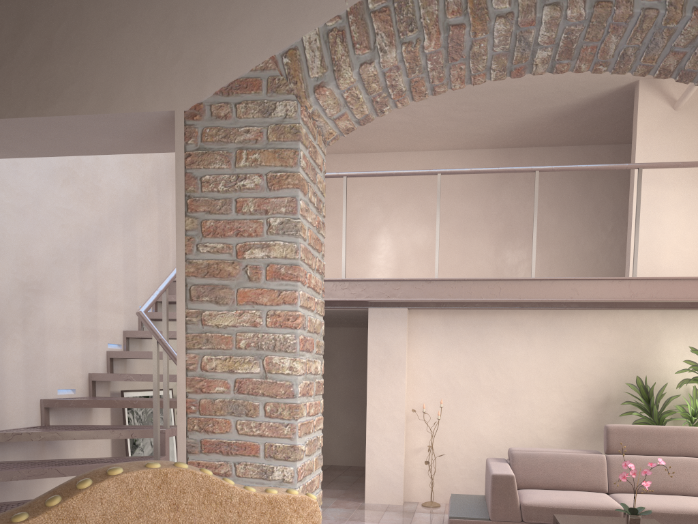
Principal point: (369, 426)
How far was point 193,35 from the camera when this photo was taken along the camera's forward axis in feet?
6.92

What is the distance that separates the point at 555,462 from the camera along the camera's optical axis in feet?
17.5

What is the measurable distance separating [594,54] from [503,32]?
0.38m

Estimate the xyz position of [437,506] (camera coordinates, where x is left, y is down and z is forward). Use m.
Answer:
(-0.69, 0.81, 6.34)

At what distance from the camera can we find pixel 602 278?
5.44 m

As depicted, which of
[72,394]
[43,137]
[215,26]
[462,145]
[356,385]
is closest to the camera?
[215,26]

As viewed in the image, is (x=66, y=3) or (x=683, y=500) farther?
(x=683, y=500)

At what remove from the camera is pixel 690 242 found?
6075 mm

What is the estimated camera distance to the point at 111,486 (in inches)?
25.6

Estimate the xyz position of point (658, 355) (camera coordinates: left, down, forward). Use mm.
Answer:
(-2850, -713, 6111)

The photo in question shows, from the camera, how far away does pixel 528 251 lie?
7952 millimetres

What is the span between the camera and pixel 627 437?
5.33 metres

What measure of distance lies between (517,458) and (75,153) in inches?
159

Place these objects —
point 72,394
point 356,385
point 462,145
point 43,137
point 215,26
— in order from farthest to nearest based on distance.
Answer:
point 356,385 → point 462,145 → point 72,394 → point 43,137 → point 215,26

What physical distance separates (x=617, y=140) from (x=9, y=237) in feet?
22.5

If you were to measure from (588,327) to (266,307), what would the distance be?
4.81 m

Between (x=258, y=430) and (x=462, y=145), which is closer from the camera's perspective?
(x=258, y=430)

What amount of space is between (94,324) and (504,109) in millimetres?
4890

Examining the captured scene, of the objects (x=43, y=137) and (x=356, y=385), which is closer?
(x=43, y=137)

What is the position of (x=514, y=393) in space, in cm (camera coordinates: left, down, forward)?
(-148, -35, 635)

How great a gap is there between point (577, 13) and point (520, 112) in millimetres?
5467

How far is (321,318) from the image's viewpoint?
2497mm

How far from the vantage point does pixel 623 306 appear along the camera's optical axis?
6.11 m
